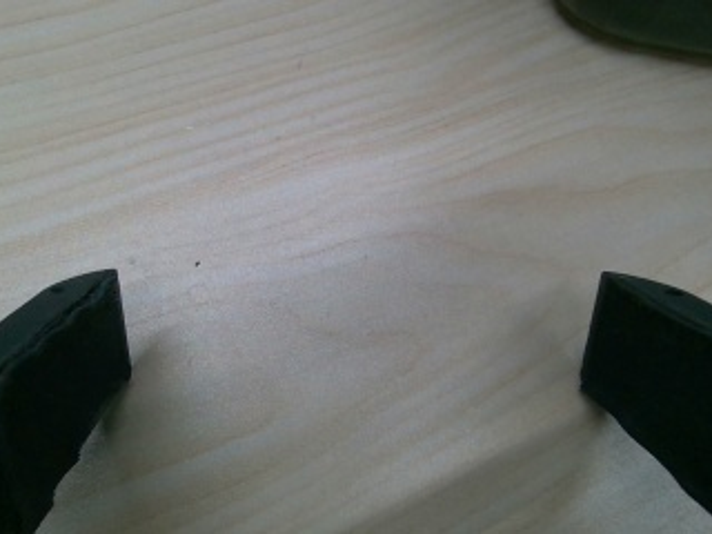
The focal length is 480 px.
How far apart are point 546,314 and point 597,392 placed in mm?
19

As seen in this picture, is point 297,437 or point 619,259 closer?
point 297,437

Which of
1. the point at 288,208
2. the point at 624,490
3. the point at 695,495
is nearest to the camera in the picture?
the point at 695,495

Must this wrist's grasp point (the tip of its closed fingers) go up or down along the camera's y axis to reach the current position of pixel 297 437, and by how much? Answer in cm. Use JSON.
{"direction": "down", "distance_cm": 2.5}

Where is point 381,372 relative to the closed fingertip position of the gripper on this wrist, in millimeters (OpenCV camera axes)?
(6, 14, -16)

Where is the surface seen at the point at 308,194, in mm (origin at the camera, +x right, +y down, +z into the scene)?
(-12, -17, 116)

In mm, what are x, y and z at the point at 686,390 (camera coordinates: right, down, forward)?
(46, 17, 72)

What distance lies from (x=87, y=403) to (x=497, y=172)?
0.337ft

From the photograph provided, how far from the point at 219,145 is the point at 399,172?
0.152 feet

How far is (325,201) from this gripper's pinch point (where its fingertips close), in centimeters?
2.4

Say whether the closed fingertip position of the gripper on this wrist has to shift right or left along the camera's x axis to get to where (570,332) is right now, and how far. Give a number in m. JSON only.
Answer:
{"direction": "right", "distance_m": 0.046}

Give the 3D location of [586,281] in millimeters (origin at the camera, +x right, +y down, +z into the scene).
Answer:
(50, 3, 112)

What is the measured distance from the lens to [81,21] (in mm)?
139

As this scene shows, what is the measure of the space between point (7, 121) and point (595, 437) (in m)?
0.157

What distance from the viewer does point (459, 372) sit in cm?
10.0

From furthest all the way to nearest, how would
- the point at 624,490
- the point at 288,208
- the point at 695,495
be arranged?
the point at 288,208 → the point at 624,490 → the point at 695,495

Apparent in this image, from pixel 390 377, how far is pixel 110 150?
0.089m

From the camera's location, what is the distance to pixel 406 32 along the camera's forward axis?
145mm

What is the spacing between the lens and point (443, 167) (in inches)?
4.84

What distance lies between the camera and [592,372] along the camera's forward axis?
3.73 inches

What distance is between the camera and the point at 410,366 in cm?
9.9

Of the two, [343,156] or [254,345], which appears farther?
[343,156]

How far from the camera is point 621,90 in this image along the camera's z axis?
5.50 inches

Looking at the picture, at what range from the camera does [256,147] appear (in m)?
0.122

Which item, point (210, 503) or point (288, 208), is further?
point (288, 208)

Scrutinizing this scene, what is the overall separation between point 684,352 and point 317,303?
6.3cm

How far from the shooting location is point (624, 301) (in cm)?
8.1
